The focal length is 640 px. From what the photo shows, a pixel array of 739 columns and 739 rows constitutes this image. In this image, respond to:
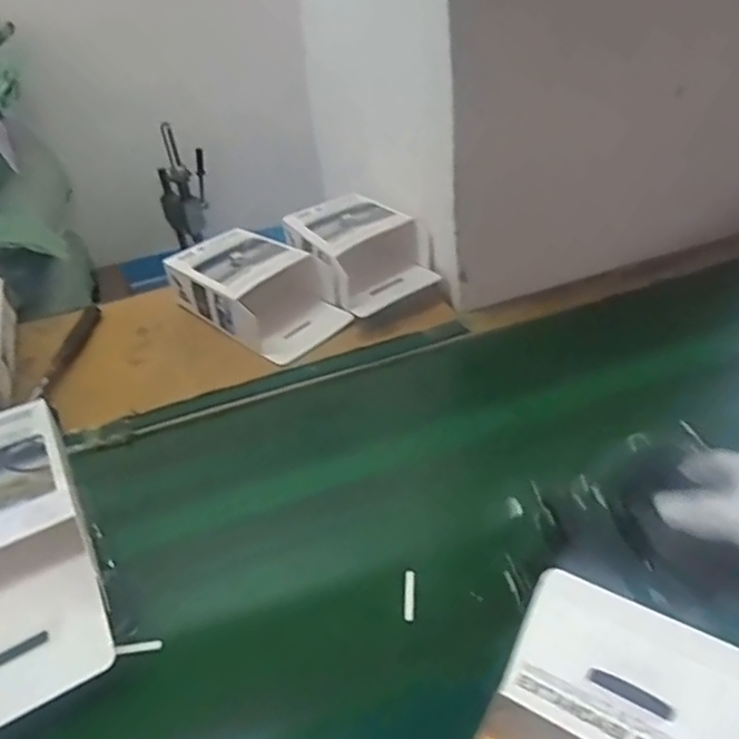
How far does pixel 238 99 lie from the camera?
92.29 inches

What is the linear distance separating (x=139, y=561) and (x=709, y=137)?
1335mm

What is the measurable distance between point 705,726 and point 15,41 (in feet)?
8.549

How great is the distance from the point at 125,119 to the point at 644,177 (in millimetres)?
1880

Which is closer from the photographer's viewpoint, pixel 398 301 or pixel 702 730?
pixel 702 730

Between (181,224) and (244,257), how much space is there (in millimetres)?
1902

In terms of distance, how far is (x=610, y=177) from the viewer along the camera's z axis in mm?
1465

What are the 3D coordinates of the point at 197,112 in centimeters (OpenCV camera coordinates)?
(-64.0, -95.4, 238.9)

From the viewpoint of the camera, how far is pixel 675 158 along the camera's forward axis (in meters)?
1.389

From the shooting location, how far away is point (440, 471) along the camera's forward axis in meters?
0.659

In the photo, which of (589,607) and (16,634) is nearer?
(589,607)

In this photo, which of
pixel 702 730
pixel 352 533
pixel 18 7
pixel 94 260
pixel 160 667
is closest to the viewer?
pixel 702 730

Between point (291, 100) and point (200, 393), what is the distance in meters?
1.808

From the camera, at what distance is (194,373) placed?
2.726ft

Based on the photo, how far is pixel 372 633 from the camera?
0.519 metres

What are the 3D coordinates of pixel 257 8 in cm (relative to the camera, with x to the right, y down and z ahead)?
(-36.1, -116.4, 207.1)

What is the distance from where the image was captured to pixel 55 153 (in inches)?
95.24

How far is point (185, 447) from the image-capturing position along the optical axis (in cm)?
71.3

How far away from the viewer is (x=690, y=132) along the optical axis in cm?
132.5

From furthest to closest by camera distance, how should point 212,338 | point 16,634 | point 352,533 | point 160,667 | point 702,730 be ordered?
point 212,338
point 352,533
point 160,667
point 16,634
point 702,730

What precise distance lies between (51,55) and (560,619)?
8.225ft

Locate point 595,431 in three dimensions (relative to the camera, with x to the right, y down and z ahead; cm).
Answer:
(25.8, 7.0, 73.1)

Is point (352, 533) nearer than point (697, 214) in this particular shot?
Yes
